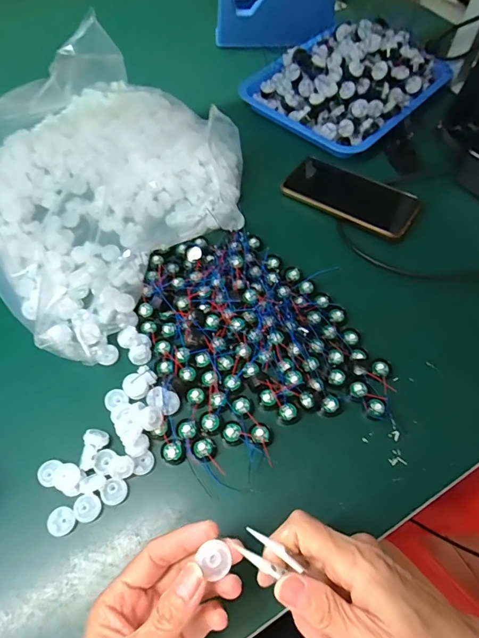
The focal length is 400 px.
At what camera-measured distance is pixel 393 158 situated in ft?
1.825

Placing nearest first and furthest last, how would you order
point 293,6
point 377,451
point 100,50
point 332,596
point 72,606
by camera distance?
point 332,596
point 72,606
point 377,451
point 100,50
point 293,6

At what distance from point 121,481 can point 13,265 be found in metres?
0.268

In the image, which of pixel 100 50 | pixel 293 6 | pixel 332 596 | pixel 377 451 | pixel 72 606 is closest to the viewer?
pixel 332 596

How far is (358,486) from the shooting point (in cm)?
34.7

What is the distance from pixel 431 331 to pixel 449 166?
0.768 feet

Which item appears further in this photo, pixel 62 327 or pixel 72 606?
pixel 62 327

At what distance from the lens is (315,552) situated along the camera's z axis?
0.226 m

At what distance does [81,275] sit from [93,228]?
0.246ft

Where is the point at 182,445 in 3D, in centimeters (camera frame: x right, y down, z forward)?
(-5.1, 11.3, 35.3)

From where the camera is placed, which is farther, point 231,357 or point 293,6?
point 293,6

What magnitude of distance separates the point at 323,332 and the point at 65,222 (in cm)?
33.7

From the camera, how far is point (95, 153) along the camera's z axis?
52.5 centimetres

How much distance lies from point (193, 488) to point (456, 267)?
43.7cm

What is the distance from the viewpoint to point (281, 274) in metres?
0.447

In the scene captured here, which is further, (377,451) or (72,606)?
(377,451)

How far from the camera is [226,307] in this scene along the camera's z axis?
41.3 centimetres

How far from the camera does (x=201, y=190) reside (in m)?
0.500

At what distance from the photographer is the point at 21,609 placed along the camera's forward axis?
0.301 m

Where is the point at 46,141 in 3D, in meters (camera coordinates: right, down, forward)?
(-0.254, -0.233, 0.522)

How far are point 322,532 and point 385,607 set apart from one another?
0.045 m

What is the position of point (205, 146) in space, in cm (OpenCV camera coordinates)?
(-4.4, -22.0, 50.6)

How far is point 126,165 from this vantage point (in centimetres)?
51.0
